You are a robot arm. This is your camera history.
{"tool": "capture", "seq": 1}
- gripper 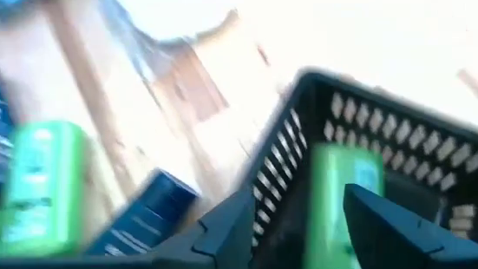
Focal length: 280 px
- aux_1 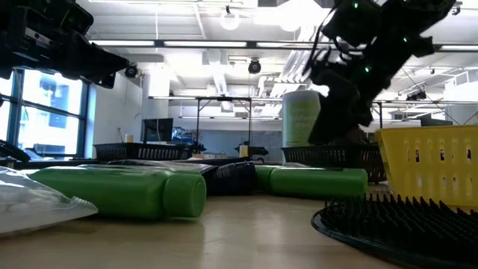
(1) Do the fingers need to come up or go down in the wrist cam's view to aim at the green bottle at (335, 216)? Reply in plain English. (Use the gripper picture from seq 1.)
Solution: To be aimed dead at the green bottle at (335, 216), I should move in my camera view down.
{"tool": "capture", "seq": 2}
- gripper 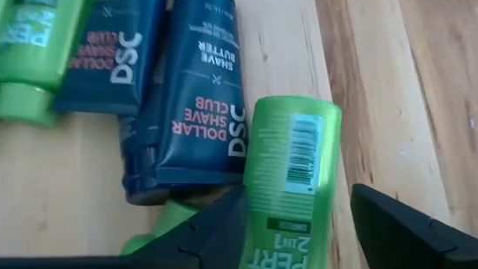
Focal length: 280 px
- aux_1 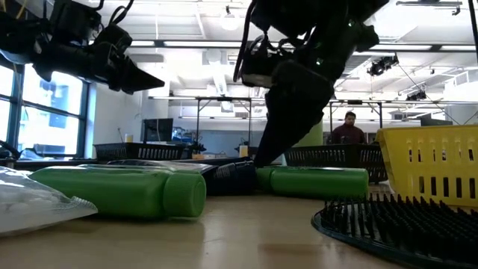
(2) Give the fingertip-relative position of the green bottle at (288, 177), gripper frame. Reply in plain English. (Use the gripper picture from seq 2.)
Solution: Expressed in the hand's own frame, the displacement to the green bottle at (288, 177) is 6mm to the left, 6mm up and 1mm forward.
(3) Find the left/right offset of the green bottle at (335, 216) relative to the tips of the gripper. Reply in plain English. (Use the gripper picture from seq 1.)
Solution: Compared with the fingertips, the green bottle at (335, 216) sits off to the side by 18mm to the right.
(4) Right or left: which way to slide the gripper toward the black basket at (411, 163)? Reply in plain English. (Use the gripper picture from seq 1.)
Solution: To grasp the black basket at (411, 163), the jaws have to slide right.
